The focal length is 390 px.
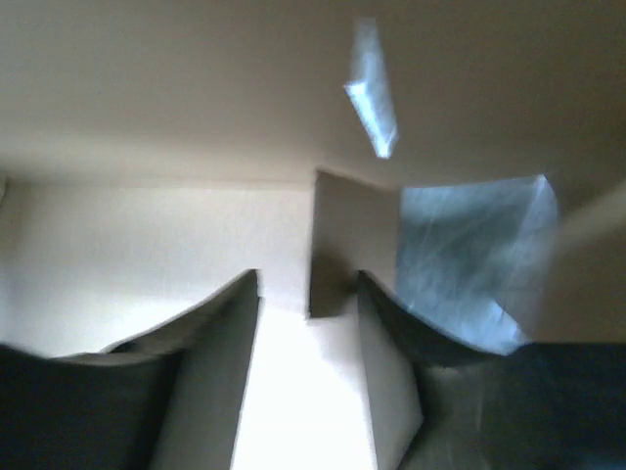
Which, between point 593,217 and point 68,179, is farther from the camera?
point 68,179

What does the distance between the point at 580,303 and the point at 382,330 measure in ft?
0.389

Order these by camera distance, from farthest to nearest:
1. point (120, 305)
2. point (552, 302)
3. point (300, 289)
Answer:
point (120, 305) → point (300, 289) → point (552, 302)

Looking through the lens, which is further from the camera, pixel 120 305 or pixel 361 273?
pixel 120 305

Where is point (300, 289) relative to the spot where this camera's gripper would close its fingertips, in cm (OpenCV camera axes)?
(-0.4, 1.0, 4.2)

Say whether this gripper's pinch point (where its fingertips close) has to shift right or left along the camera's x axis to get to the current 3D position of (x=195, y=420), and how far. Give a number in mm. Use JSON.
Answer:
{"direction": "left", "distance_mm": 21}

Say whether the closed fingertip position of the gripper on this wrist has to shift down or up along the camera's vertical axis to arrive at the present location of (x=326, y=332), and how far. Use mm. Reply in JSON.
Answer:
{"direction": "down", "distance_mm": 30}

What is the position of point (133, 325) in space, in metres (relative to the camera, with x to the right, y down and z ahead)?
(-0.105, 0.052, 0.214)

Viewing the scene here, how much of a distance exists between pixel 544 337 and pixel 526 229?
47mm

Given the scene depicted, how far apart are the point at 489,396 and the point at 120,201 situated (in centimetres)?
23.0

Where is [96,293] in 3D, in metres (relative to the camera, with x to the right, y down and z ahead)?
(-0.130, 0.035, 0.222)

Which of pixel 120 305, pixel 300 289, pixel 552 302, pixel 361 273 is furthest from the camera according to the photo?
pixel 120 305

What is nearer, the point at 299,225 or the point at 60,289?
the point at 299,225

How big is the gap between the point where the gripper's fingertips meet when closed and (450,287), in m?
0.070

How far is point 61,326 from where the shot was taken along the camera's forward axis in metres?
0.226

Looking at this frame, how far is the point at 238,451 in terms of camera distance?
0.193 meters

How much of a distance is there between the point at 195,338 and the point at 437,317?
12.4 centimetres

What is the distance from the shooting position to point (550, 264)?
165mm

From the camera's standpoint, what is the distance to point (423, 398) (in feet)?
0.180

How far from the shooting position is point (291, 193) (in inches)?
7.78

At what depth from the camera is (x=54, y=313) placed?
0.750ft

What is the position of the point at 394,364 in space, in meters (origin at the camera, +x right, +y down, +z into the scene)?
(0.015, 0.026, 0.076)

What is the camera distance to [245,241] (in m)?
0.202

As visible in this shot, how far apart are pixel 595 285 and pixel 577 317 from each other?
0.050ft

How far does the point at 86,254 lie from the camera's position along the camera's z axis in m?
0.227

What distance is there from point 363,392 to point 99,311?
0.513 ft

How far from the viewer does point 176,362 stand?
69mm
